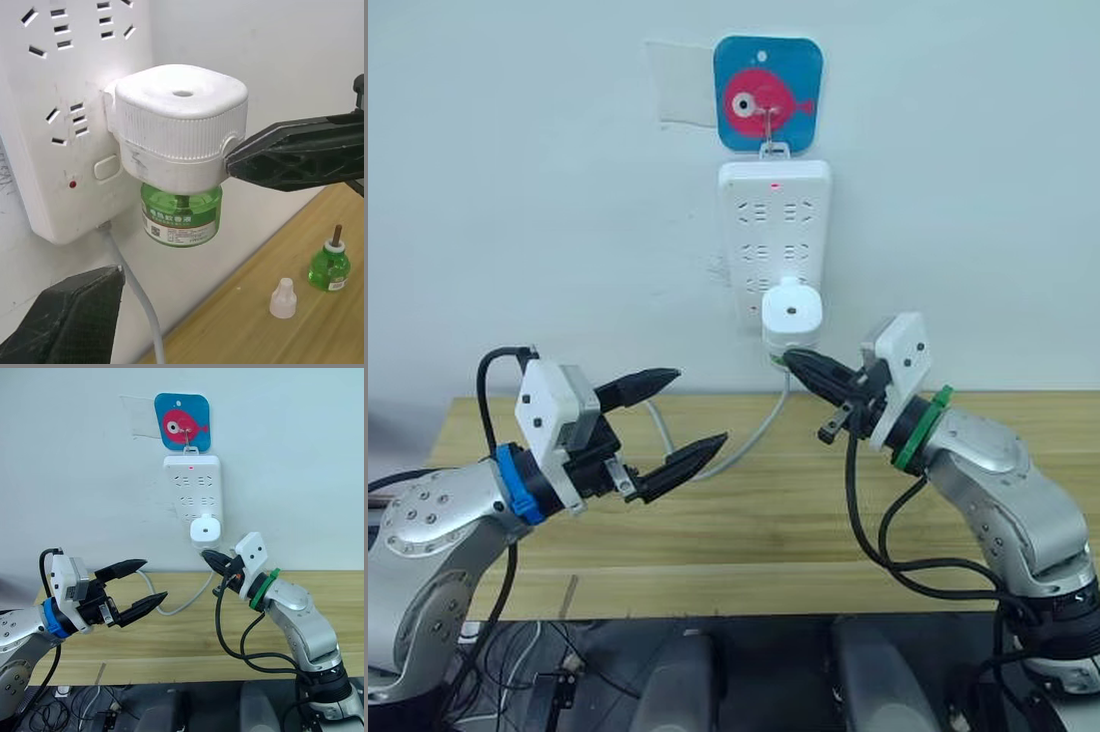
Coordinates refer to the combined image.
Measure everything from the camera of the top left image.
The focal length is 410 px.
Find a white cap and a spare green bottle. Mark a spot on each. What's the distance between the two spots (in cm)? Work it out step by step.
White cap: at (284, 300), depth ≈ 40.7 cm
Spare green bottle: at (329, 264), depth ≈ 43.7 cm
Difference in the image plane ≈ 6.2 cm
Depth difference = 43.7 - 40.7 = 3.0 cm
Straight-line distance = sqrt(difference in the image plane^2 + depth difference^2) = sqrt(6.2^2 + 3.0^2) = 6.9 cm
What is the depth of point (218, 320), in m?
0.41
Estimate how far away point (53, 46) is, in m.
0.18
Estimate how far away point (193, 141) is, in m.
0.17
